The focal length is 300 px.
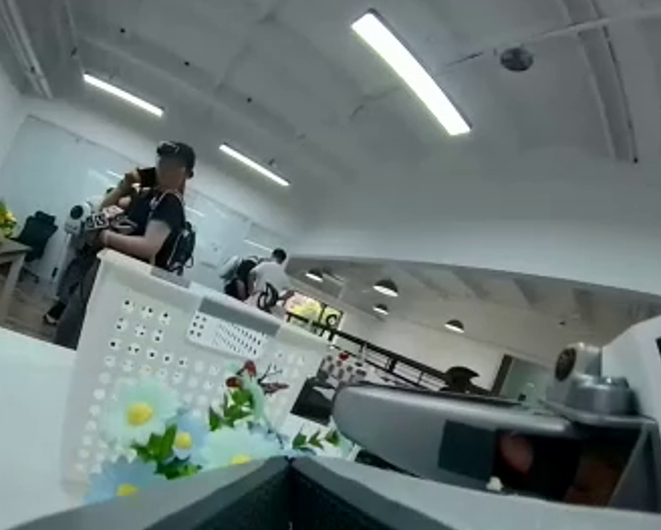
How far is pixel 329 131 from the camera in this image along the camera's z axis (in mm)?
4639

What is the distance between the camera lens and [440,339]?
6.537 metres

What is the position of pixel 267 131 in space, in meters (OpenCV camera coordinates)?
(-1.008, -2.241, 4.886)

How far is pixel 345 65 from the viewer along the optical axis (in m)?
3.253

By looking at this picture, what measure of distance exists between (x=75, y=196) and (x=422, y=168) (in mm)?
5439

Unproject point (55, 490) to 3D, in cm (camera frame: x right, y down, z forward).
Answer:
(-24.5, 19.7, 15.9)

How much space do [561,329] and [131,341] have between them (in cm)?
731.6

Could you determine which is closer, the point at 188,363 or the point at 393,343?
the point at 188,363

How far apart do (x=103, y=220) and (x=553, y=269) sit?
11.424 feet

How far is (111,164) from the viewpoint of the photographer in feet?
14.069

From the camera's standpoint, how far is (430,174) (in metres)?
4.292

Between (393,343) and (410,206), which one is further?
(393,343)

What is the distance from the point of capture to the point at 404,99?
345.6 centimetres

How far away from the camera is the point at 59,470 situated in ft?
0.602

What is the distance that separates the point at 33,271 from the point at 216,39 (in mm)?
4277

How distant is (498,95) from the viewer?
9.061 ft

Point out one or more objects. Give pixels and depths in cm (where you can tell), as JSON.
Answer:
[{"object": "basket", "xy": [162, 357], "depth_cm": 22.2}, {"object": "flowers", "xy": [176, 432]}]

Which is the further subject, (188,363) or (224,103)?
(224,103)
